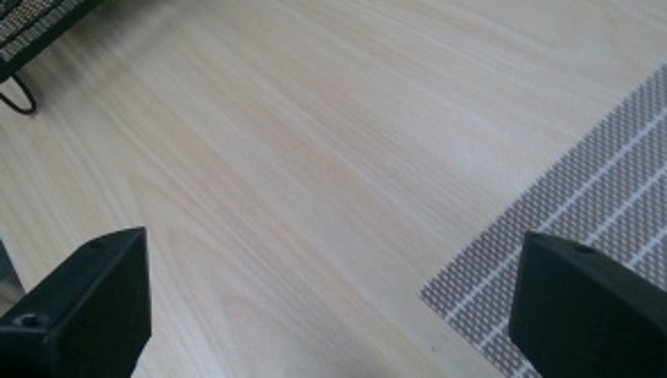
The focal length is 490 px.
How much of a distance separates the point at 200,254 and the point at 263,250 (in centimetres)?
2.7

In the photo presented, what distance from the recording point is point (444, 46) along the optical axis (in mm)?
221

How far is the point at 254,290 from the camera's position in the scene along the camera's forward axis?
0.18 meters

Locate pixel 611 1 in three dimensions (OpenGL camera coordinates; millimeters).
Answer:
(110, 74, -212)

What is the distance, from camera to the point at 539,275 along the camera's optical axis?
0.305 feet

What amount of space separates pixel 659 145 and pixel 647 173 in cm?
1.1

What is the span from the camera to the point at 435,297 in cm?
16.4

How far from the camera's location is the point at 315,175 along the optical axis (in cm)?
20.1

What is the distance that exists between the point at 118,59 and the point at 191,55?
0.162 feet

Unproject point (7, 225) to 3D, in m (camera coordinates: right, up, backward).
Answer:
(-0.163, -0.018, -0.229)

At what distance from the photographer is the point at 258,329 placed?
0.17 meters

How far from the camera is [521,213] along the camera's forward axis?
0.17 meters

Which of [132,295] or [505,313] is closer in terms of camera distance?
[132,295]

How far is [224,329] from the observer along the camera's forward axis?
175 mm

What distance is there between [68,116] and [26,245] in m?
0.08

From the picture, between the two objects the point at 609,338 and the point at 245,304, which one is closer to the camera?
the point at 609,338

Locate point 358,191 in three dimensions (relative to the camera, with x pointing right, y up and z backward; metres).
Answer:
(0.009, -0.001, -0.193)

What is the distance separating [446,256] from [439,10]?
121 millimetres

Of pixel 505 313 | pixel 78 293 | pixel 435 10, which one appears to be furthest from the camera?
pixel 435 10

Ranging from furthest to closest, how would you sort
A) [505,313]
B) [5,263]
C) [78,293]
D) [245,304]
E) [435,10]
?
[5,263]
[435,10]
[245,304]
[505,313]
[78,293]

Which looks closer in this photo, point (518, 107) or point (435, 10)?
point (518, 107)

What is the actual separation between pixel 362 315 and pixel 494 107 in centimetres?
9.6

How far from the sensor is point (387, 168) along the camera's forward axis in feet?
0.64
